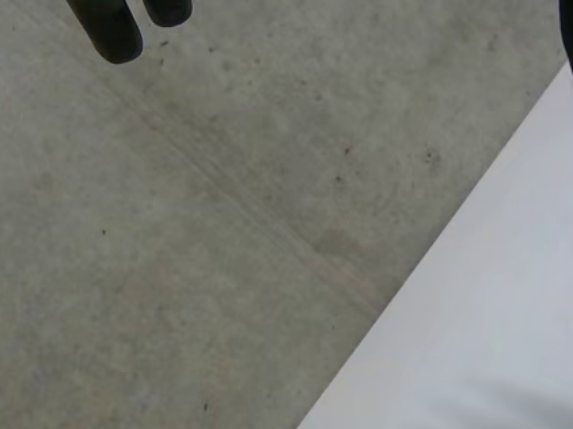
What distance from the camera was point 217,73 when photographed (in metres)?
0.666

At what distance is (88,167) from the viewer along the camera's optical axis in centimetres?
62.5

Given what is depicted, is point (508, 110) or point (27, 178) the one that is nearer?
point (27, 178)

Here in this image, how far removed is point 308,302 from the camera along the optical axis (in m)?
0.660

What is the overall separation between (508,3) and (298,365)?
60.6cm

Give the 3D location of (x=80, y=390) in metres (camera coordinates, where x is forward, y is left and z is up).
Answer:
(0.602, 0.220, -0.188)

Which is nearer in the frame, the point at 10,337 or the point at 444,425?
the point at 444,425

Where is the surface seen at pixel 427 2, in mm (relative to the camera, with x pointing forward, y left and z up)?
(735, -202, 306)

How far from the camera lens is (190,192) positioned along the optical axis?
2.118 ft

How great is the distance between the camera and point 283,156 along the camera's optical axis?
672 mm

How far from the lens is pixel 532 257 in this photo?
450 mm

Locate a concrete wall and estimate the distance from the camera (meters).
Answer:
(98, 257), 0.618 meters

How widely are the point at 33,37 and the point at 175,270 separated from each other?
317 millimetres

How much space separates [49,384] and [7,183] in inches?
8.74

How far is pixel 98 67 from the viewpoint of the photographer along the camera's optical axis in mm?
639

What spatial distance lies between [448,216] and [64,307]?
0.482 metres

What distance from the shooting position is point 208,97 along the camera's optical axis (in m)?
0.660

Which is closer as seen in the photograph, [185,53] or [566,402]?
[566,402]
